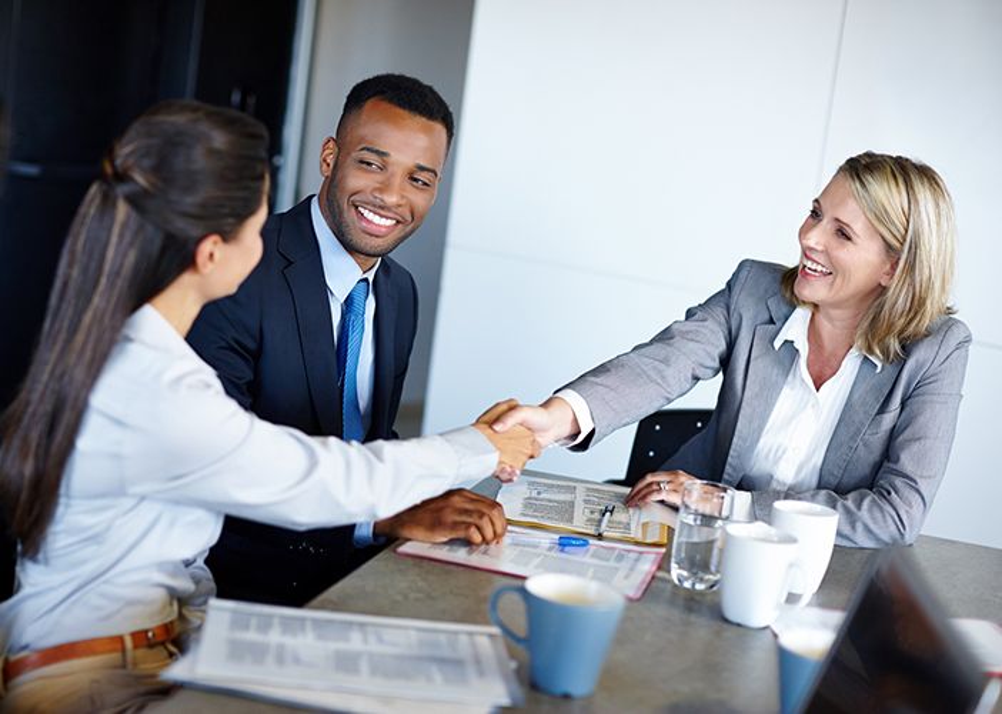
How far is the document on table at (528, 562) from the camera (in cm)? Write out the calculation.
Opposite edges: (406, 542), (654, 576)
Real size across the view ≈ 32.6 cm
Size in pixels = √((654 − 406)² + (576 − 542)²) = 250 px
Focal length ≈ 1270 px
Depth = focal length × real size / size in pixels = 1270 × 32.6 / 250 = 165.6 cm
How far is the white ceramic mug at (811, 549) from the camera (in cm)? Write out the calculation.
Opposite edges: (804, 501), (804, 598)
Real size across the view ≈ 12.4 cm
Size in pixels = 598 − 501 = 97 px
Depth = focal length × real size / size in pixels = 1270 × 12.4 / 97 = 162.4 cm
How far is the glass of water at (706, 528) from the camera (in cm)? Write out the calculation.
Opposite edges: (709, 481), (690, 590)
Real size across the view ≈ 14.0 cm
Size in pixels = √((709 − 690)² + (590 − 481)²) = 111 px
Depth = focal length × real size / size in pixels = 1270 × 14.0 / 111 = 160.2 cm
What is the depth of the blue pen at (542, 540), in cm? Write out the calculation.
Opposite edges: (504, 538), (590, 544)
Real size across the view ≈ 11.6 cm
Size in pixels = √((590 − 504)² + (544 − 538)²) = 86 px
Depth = focal length × real size / size in pixels = 1270 × 11.6 / 86 = 171.3 cm
